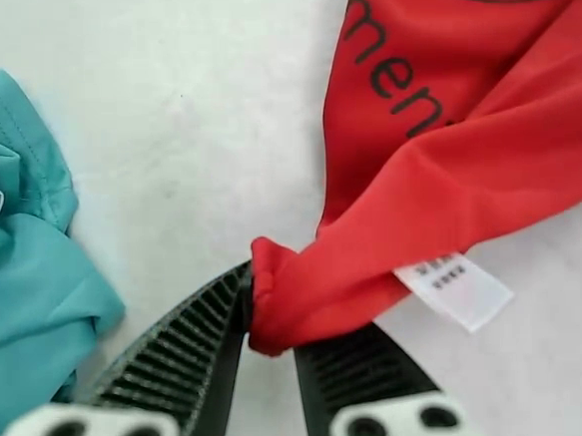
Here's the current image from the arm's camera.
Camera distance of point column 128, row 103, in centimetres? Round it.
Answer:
21
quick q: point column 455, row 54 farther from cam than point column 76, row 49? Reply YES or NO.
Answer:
NO.
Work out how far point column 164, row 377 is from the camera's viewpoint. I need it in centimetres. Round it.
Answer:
9
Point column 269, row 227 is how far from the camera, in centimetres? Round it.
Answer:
18
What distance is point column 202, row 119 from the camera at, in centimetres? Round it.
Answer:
20
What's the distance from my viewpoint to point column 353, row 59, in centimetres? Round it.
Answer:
15
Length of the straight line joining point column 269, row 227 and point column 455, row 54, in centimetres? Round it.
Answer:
9
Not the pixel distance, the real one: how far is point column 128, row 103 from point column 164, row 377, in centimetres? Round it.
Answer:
16
